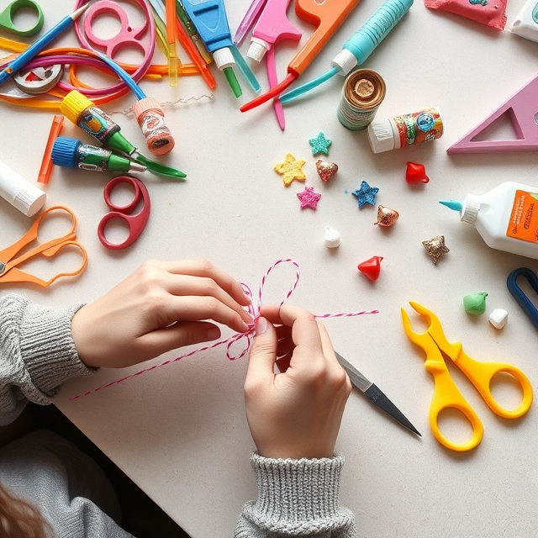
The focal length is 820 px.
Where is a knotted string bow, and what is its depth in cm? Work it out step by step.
Pixel: (235, 336)
Edge pixels: (71, 399), (377, 311)
Size in the image = sqrt((377 - 71)^2 + (399 - 311)^2) = 318 px
Actual size: about 28.6 cm
Distance from the camera = focal length * actual size / size in the image = 820 * 28.6 / 318 = 73.7 cm
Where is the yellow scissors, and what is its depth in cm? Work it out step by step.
Pixel: (469, 370)
Edge pixels: (403, 309), (504, 417)
Size in the image = sqrt((504 - 403)^2 + (417 - 309)^2) = 148 px
Actual size: about 13.3 cm
Distance from the camera = focal length * actual size / size in the image = 820 * 13.3 / 148 = 73.7 cm
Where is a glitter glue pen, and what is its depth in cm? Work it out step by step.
Pixel: (107, 130)
Edge pixels: (63, 98), (182, 177)
Size in the image = sqrt((182 - 63)^2 + (177 - 98)^2) = 143 px
Actual size: about 13.1 cm
Distance from the camera = focal length * actual size / size in the image = 820 * 13.1 / 143 = 75.1 cm
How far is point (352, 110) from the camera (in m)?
0.741
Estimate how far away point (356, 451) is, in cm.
72.8
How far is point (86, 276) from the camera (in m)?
0.751
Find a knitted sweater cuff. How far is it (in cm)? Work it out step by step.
Pixel: (49, 346)
Edge pixels: (40, 304), (55, 393)
Size in the image = sqrt((55 - 40)^2 + (393 - 304)^2) = 90 px
Actual size: about 7.7 cm
Distance from the camera = focal length * actual size / size in the image = 820 * 7.7 / 90 = 70.2 cm
